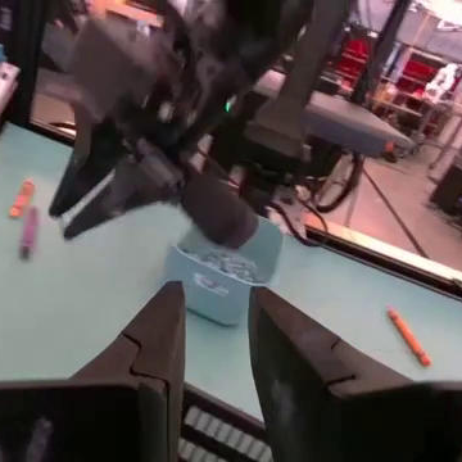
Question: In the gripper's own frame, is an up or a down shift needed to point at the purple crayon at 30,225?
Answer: down

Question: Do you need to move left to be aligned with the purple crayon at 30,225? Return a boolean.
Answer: true

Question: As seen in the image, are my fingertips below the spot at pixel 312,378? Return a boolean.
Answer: false

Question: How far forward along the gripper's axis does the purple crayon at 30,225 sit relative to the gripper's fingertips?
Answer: approx. 30.4 centimetres

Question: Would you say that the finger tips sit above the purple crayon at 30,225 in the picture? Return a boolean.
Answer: false

